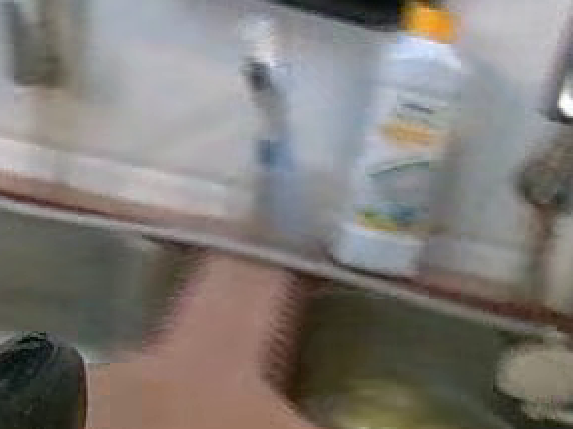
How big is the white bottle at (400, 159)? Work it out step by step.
Actual size ~ 22.3 cm
Edge pixels: (370, 273), (441, 9)
Size in the image = sqrt((441 - 370)**2 + (273 - 9)**2) = 273 px
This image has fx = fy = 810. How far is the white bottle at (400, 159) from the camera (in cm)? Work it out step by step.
Distance = focal length * actual size / size in the image = 810 * 22.3 / 273 = 66.2 cm
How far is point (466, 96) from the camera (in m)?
0.715
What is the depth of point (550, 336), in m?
0.678
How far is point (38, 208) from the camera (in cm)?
70.1
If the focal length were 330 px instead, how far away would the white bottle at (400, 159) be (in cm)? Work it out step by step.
Distance = focal length * actual size / size in the image = 330 * 22.3 / 273 = 27.0 cm
